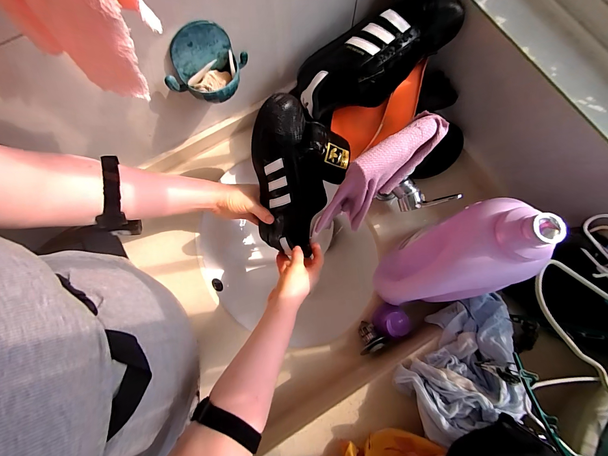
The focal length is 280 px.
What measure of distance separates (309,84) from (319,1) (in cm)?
14.1

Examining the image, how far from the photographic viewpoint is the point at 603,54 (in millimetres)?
378

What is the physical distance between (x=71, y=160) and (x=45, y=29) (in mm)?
179

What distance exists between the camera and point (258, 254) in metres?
0.70

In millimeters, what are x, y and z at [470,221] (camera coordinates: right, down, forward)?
(200, -7, 338)

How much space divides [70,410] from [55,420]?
0.01 m

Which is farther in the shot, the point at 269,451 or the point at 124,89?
the point at 269,451

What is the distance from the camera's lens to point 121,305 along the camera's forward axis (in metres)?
0.35

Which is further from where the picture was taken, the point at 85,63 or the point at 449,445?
the point at 449,445

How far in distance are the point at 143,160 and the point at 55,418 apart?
46.4 cm

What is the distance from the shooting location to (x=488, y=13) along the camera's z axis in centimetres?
40.9

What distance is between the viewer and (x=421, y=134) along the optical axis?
326 mm

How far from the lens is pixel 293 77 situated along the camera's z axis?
582mm

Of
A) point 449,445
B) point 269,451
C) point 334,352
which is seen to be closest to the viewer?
point 449,445

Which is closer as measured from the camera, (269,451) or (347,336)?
(269,451)

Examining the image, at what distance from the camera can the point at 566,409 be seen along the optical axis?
0.37 m

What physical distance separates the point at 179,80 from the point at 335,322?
74.3 cm

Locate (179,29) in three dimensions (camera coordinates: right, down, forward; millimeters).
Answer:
(-166, -265, 377)

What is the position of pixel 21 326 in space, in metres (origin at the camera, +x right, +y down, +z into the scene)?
(-0.198, 0.069, 0.197)

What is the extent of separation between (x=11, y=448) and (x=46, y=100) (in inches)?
15.69

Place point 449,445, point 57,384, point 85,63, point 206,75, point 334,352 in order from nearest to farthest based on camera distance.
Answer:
1. point 57,384
2. point 85,63
3. point 449,445
4. point 206,75
5. point 334,352

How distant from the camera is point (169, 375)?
0.37 meters

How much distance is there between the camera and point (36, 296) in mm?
214
